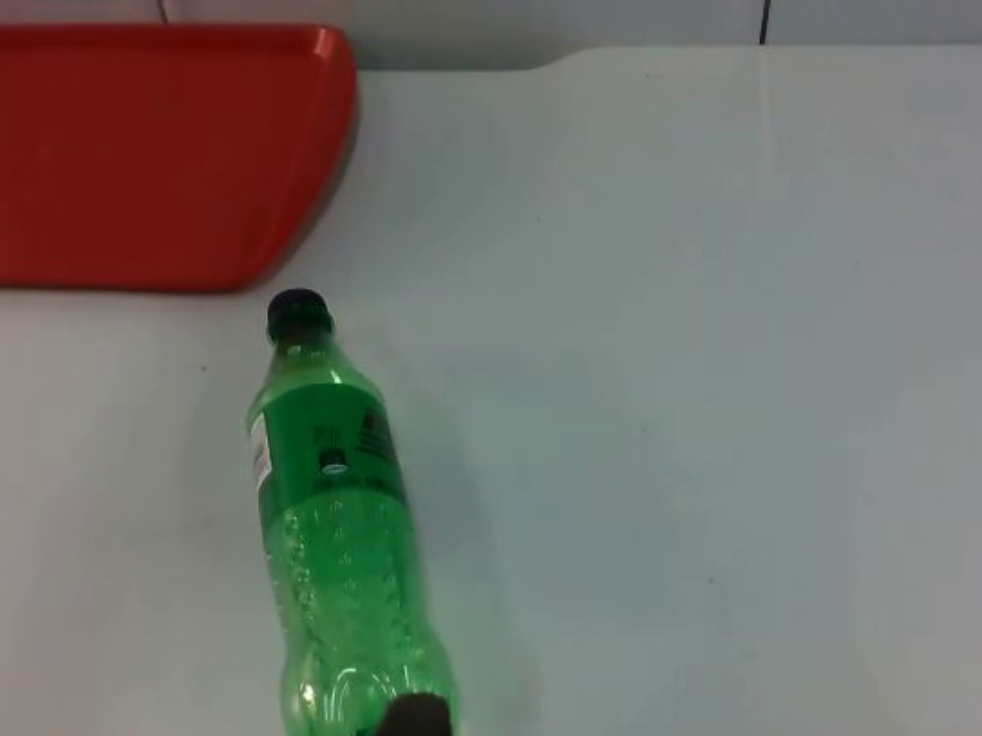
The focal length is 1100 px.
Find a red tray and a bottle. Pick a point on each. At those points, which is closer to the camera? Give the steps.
Red tray: pixel (122, 158), depth ≈ 67.5 cm
Bottle: pixel (362, 642), depth ≈ 37.1 cm
Compare the depths: 37.1 < 67.5
Closer to the camera: bottle
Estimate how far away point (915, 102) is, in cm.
67.5
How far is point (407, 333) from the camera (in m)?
0.569
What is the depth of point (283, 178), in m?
0.654
